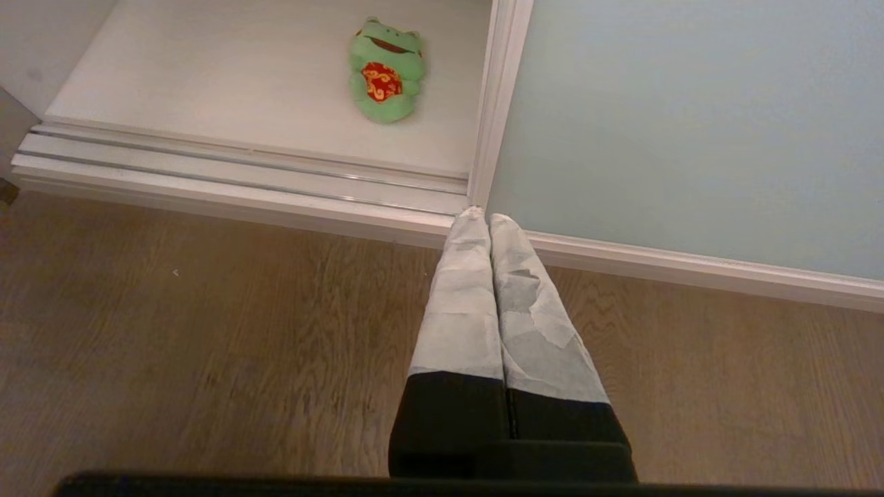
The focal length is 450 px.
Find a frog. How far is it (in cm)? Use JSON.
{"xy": [388, 67], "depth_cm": 71.5}
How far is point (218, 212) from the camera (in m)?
0.748
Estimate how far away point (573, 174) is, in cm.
53.2
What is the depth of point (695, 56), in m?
0.370
